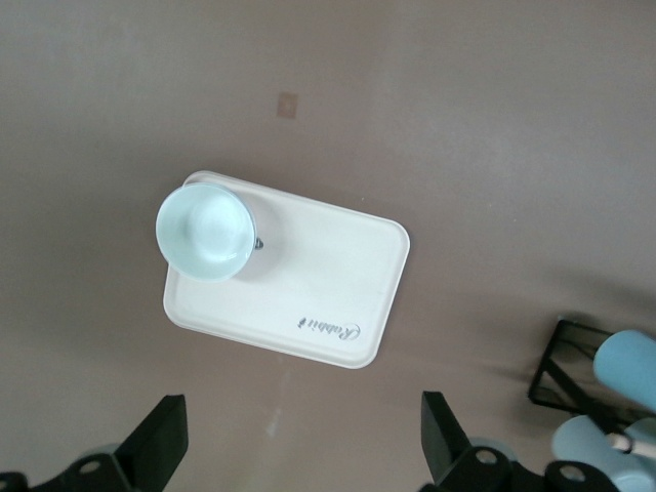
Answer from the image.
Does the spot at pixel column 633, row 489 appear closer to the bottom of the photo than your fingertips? Yes.
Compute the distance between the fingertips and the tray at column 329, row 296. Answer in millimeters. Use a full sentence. The tray at column 329, row 296 sits 388 mm from the gripper's fingertips.
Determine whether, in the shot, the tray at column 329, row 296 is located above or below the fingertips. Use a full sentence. The tray at column 329, row 296 appears above the fingertips in the shot.
